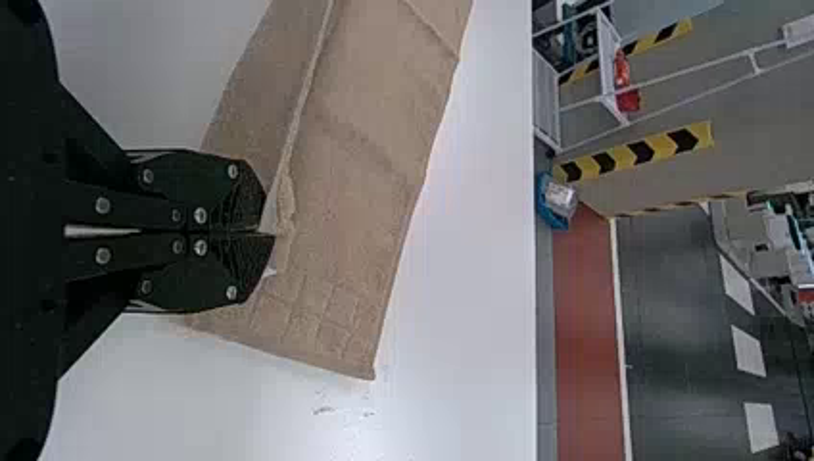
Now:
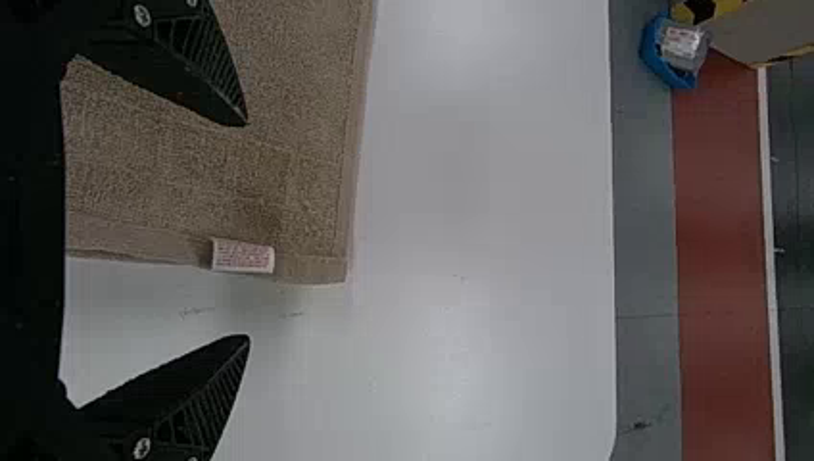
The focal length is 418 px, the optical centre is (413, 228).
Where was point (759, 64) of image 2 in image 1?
[611, 216]
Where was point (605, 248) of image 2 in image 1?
[531, 372]
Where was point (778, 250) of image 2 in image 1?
[628, 366]
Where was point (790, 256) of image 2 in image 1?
[636, 371]
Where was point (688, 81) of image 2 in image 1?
[564, 224]
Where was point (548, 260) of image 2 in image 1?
[501, 380]
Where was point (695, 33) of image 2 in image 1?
[569, 190]
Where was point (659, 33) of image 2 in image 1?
[544, 186]
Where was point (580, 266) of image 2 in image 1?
[518, 384]
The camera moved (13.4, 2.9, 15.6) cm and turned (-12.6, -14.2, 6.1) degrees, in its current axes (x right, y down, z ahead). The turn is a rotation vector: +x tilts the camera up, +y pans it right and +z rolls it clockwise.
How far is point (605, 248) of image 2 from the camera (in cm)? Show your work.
Same point in image 1: (531, 372)
Lens distortion: small
Corrected for the turn = (531, 372) rotated by (12.6, 14.2, -6.1) degrees = (656, 265)
Parallax in x = 656 − 605 = 51 px
Pixels from centre = 656 − 413 = 243 px
Depth = (focal length × move right − pixels from centre × move ahead) / parallax = (418 × 13.4 − 243 × 15.6) / 51 = (5601.2 − 3790.8) / 51 = 1810.4 / 51 = 35.5 cm
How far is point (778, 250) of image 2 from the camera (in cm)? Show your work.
Same point in image 1: (628, 366)
Lens distortion: small
Corrected for the turn = (628, 366) rotated by (12.6, 14.2, -6.1) degrees = (778, 253)
Parallax in y = 253 − 250 = 3 px, too small to triangulate
Depth by eye ≈ 231.2 cm
